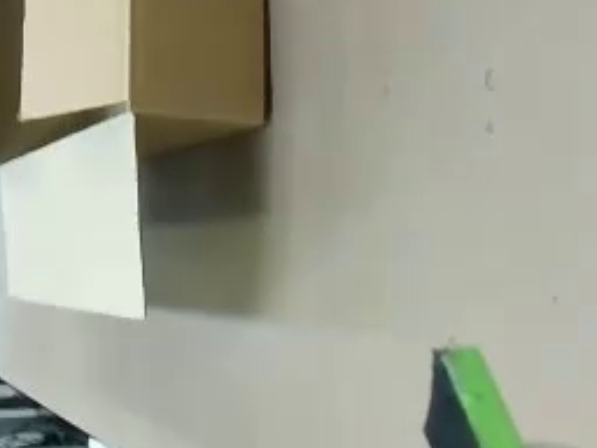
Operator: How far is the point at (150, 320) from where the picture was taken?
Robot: 724 millimetres.
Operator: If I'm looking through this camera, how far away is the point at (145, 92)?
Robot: 504 millimetres.
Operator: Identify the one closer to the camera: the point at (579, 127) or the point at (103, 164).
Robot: The point at (579, 127).
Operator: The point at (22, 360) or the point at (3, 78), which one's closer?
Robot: The point at (3, 78).
